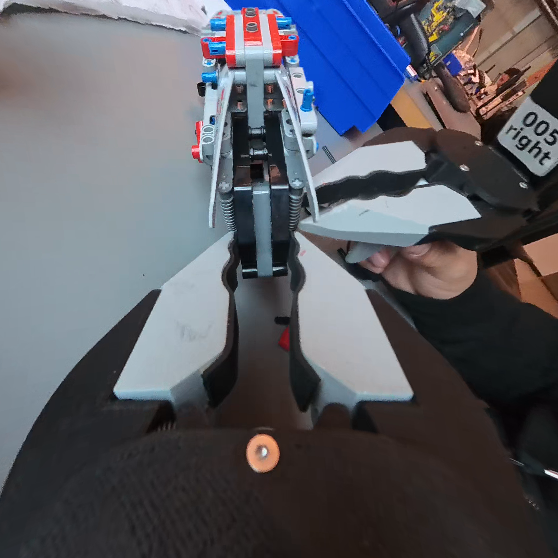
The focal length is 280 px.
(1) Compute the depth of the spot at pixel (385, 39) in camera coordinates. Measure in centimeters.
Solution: I'd say 45.0 cm.
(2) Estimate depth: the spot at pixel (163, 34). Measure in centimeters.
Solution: Its depth is about 23.4 cm.
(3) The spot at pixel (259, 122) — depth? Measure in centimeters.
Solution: About 12.4 cm.
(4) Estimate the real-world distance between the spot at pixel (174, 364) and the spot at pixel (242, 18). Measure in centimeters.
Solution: It's about 15.4 cm.
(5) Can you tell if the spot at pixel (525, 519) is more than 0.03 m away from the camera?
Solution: Yes.
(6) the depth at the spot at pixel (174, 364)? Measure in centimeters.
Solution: Estimated at 7.0 cm.
